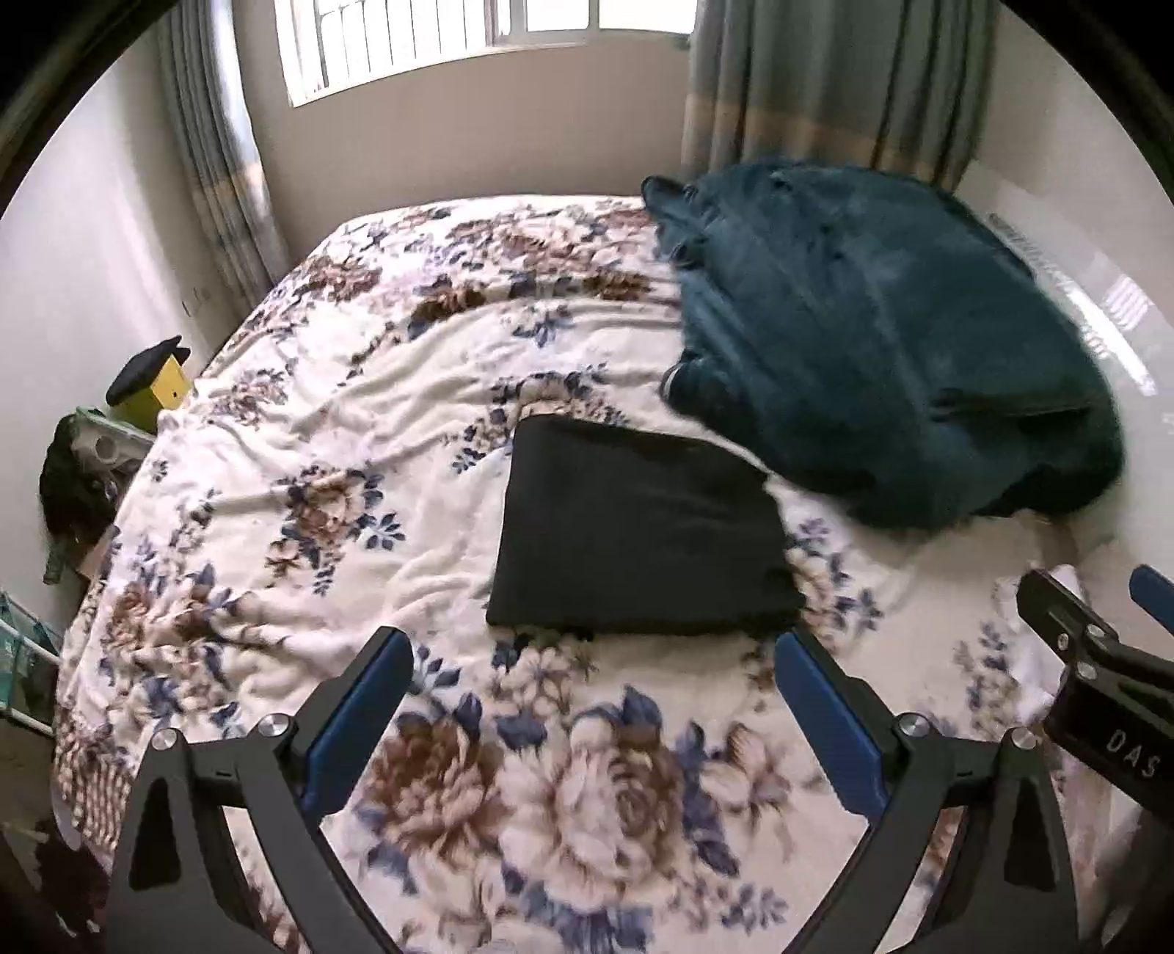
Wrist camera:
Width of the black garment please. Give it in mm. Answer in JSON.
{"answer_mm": 293}
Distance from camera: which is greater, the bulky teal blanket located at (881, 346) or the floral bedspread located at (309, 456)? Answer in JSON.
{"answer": "floral bedspread"}
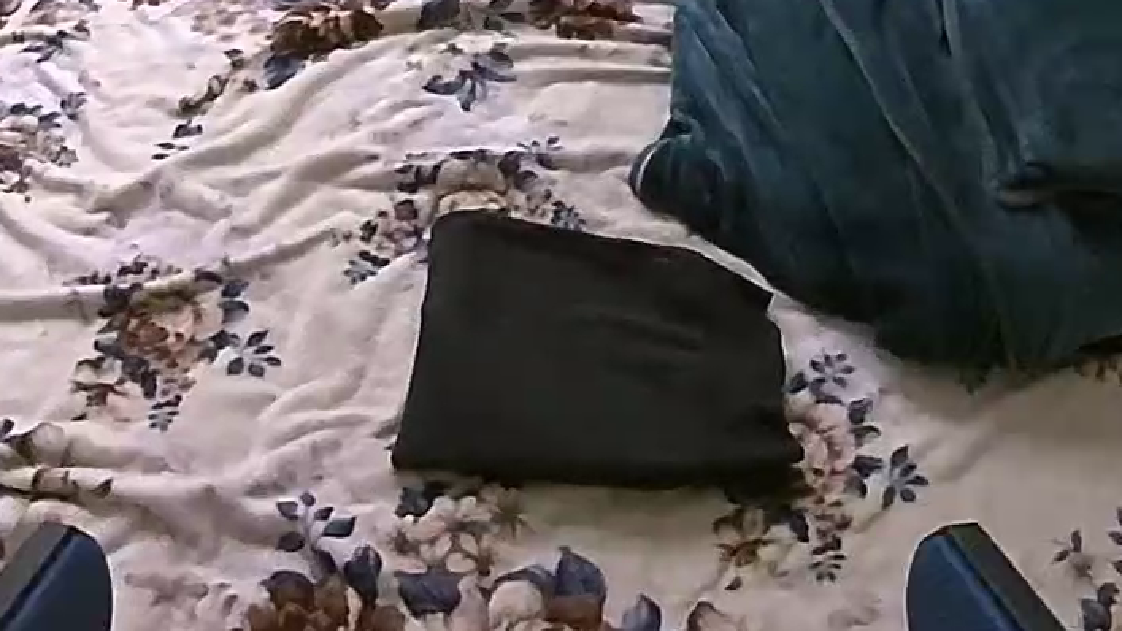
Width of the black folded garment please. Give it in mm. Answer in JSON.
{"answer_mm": 293}
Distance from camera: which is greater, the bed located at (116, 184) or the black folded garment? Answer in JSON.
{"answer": "bed"}
